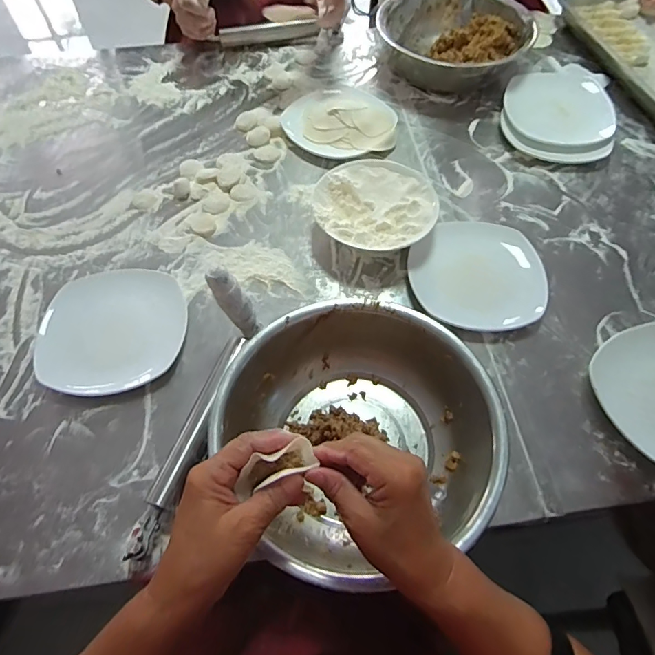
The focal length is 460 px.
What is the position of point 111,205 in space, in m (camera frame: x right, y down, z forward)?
(-0.334, -0.189, 0.711)

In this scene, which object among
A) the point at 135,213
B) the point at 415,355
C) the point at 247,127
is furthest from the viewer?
the point at 247,127

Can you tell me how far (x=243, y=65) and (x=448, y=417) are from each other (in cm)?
79.4

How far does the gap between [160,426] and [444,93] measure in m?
0.753

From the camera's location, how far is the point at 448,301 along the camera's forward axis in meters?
0.601

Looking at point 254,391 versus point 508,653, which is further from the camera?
point 254,391

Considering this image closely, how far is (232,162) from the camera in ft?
2.457

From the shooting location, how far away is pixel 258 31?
91.2cm

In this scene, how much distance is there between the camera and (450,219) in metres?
0.693

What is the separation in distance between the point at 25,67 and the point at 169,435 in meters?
0.838

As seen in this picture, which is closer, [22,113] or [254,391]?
[254,391]

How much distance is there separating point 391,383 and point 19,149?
0.738 metres

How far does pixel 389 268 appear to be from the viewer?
641 mm

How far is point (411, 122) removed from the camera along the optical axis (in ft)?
2.660

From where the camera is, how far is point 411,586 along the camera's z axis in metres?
0.311

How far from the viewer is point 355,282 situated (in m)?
0.630

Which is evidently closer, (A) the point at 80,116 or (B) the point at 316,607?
(B) the point at 316,607

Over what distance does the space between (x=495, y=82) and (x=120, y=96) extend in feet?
2.314

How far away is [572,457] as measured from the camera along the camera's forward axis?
510 mm

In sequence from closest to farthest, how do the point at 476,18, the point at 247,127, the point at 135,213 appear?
the point at 135,213, the point at 247,127, the point at 476,18

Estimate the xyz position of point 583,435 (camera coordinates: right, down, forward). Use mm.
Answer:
(292, 123, 523)

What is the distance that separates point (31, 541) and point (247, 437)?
0.302 metres

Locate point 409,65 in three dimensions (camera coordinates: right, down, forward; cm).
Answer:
(15.0, -47.7, 83.6)
